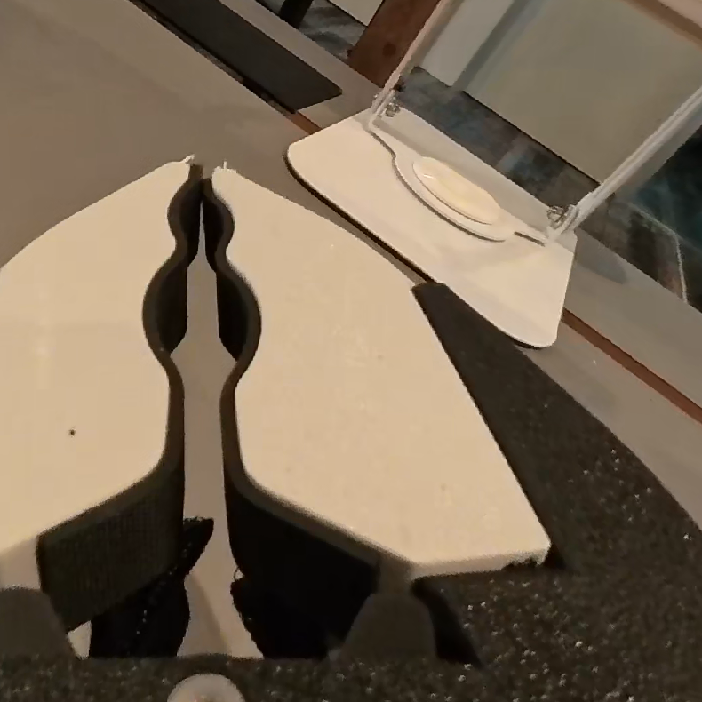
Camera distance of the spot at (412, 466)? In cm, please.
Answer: The depth is 7.6 centimetres.
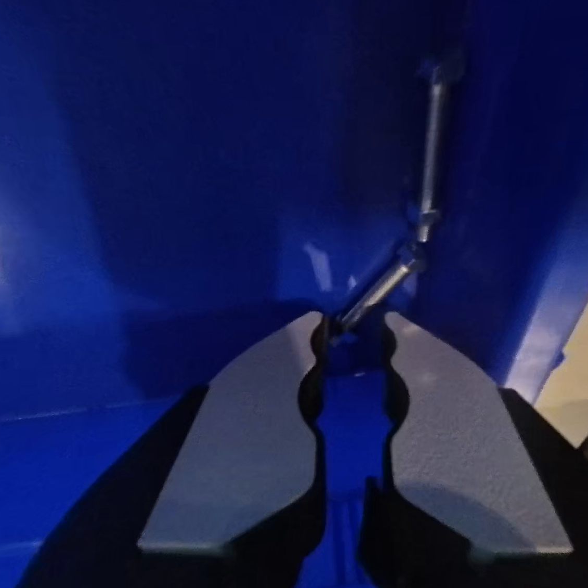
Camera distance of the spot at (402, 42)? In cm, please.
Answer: The depth is 9.8 centimetres.
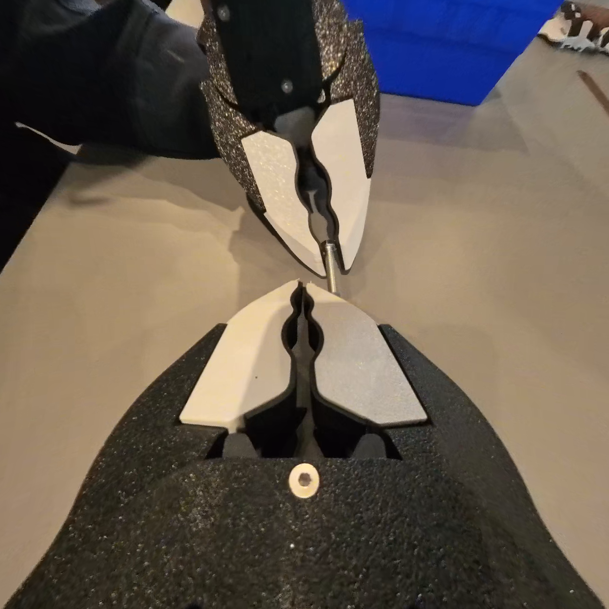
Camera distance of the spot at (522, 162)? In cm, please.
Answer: The depth is 27.2 centimetres.
